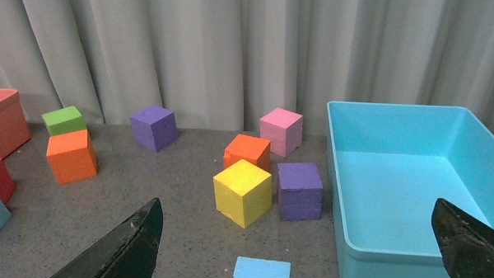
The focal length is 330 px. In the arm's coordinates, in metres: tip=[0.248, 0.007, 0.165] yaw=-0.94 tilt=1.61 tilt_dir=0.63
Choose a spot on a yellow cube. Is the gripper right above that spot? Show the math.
Yellow cube: pixel (242, 186)
Spot straight below the gripper: below the picture
Offset right in the picture ≈ -0.042 m
Offset up in the picture ≈ 0.280 m
Picture right, in the arm's axes = (cos(yaw), sin(yaw)) = (cos(-0.94), sin(-0.94)) = (0.590, -0.808)
Picture up, in the arm's axes = (-sin(yaw), cos(yaw)) = (0.808, 0.590)
Move = offset right * picture right + offset up * picture up = -0.042 * (0.590, -0.808) + 0.280 * (0.808, 0.590) = (0.201, 0.199) m
Goal = tip + move = (0.248, 0.007) + (0.201, 0.199) = (0.449, 0.206) m
Distance to move = sqrt(0.201^2 + 0.199^2) = 0.283 m
Lined up (within 0.02 m)? 0.283 >= 0.02, so no
